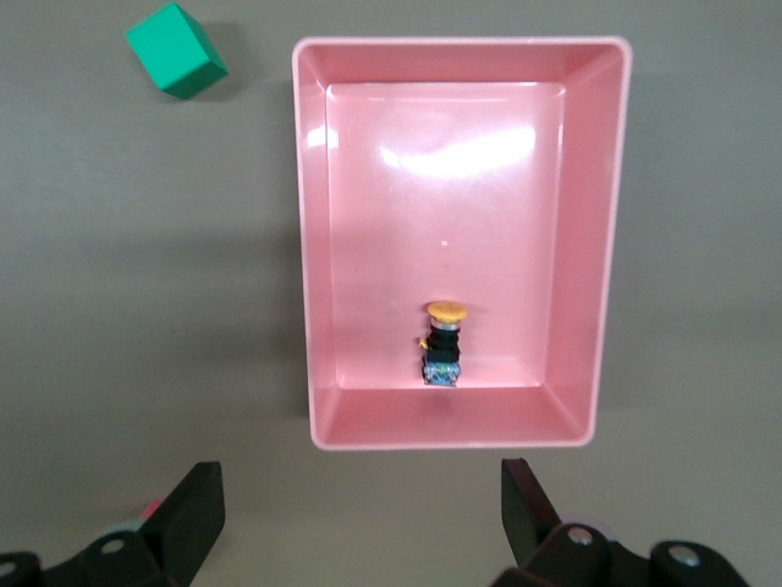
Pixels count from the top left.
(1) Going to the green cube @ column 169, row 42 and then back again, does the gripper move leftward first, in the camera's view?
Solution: yes
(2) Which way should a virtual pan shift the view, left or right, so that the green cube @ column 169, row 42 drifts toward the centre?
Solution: left
